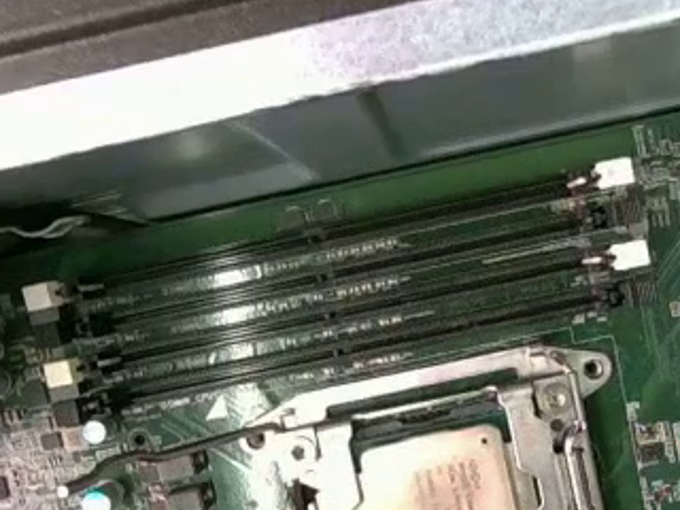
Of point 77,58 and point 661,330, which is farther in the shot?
point 661,330

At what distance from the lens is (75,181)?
0.186 metres

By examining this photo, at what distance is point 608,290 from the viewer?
20.6 cm

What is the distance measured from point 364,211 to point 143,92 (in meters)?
0.147

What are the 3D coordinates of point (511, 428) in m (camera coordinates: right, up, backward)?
(0.045, -0.045, -0.215)

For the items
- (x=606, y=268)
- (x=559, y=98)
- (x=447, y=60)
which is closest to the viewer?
(x=447, y=60)

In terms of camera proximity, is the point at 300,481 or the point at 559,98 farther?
the point at 300,481

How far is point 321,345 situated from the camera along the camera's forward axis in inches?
8.97

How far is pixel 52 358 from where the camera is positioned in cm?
24.0

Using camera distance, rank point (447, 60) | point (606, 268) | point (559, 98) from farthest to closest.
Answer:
point (606, 268) → point (559, 98) → point (447, 60)

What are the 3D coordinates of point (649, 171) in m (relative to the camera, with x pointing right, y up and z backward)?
(0.082, 0.023, -0.217)

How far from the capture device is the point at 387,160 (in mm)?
207

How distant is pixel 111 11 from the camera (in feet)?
0.264

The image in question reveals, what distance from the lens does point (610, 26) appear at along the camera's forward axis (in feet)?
0.248

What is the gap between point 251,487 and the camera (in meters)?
0.232

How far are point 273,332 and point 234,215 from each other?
33 millimetres

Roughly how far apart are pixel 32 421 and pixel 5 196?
8.1 centimetres

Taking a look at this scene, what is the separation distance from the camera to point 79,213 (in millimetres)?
218

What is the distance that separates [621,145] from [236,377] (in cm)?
12.0

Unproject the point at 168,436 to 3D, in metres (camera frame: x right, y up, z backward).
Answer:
(-0.047, -0.050, -0.235)

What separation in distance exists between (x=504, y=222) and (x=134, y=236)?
99mm

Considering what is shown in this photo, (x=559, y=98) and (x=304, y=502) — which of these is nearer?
(x=559, y=98)

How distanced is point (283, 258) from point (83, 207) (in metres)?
0.051
